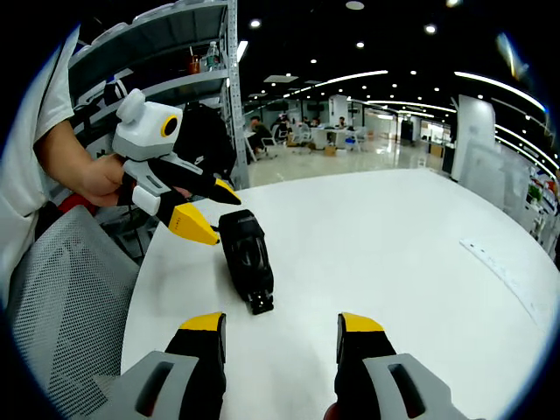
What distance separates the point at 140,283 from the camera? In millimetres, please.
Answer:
228 millimetres
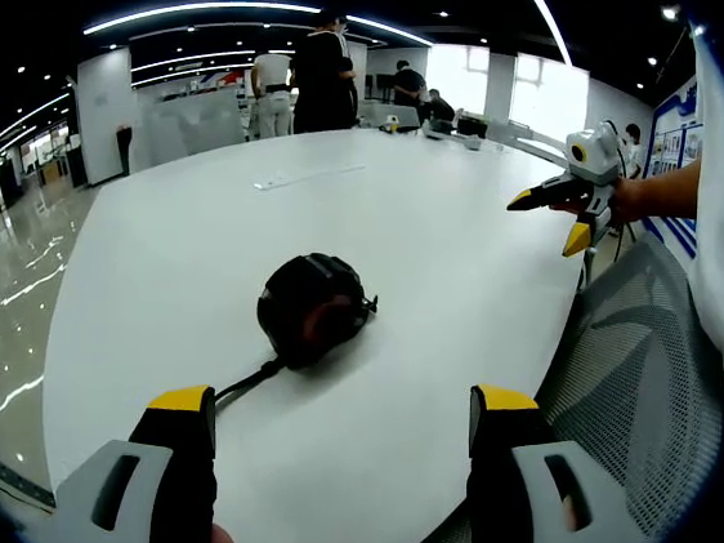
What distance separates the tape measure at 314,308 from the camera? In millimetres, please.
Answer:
184 millimetres
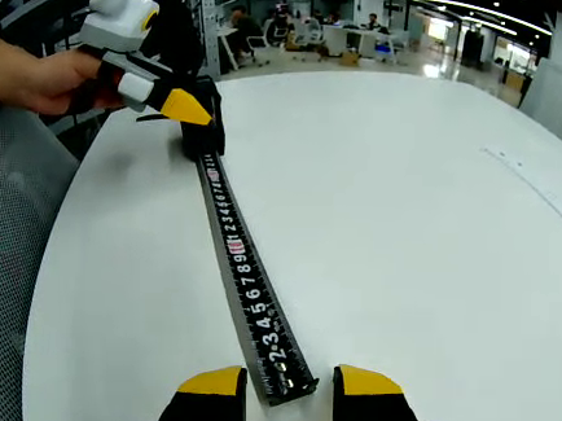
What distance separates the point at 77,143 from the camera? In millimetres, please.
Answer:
1182 millimetres
